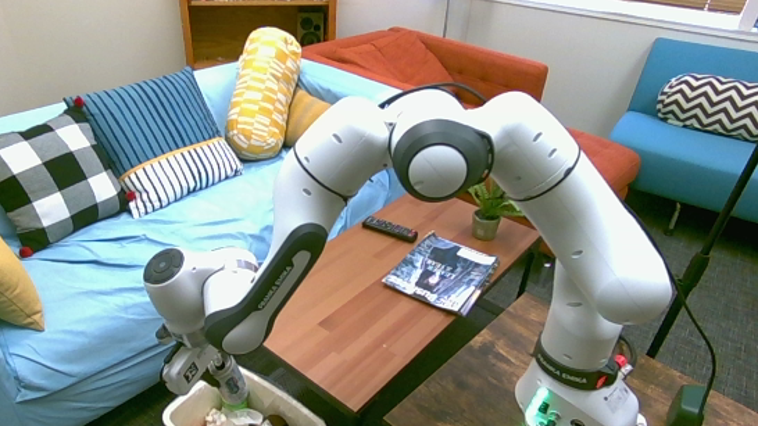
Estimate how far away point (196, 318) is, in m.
0.890
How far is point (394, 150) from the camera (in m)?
0.747
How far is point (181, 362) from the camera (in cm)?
92.6
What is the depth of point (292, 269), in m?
0.769
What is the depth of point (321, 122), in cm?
73.4
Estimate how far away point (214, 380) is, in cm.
104.9
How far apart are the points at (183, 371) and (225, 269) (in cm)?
21.1
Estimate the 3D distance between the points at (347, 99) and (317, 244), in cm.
19.8
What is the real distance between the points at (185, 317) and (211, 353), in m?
0.153
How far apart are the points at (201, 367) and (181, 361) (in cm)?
6.3
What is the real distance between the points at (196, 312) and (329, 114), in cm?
38.1
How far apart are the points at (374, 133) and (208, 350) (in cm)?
50.8
